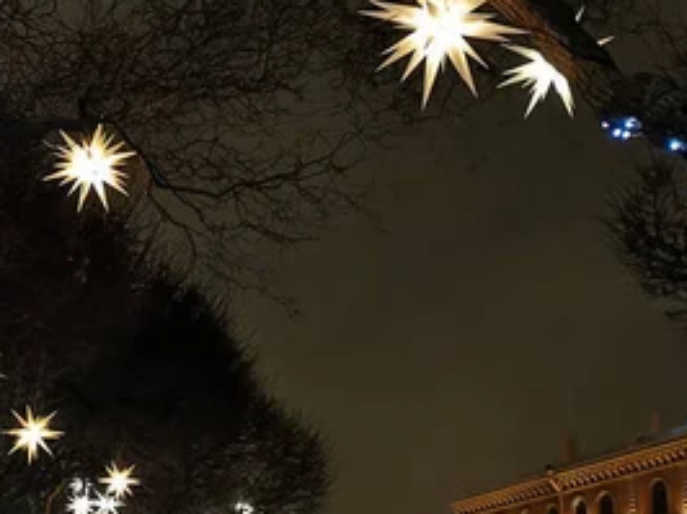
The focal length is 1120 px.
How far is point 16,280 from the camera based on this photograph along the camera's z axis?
1577 centimetres

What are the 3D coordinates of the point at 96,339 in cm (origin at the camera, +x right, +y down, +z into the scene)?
(-401, 134, 1793)

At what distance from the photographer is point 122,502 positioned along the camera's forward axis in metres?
21.0

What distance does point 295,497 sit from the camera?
2520 centimetres

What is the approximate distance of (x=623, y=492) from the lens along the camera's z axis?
191ft

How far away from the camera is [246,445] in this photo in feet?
76.3

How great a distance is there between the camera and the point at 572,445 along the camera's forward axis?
66.2 meters

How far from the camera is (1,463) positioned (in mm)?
20453

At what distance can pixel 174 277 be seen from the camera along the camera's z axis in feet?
67.8

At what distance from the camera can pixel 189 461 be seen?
21.1m
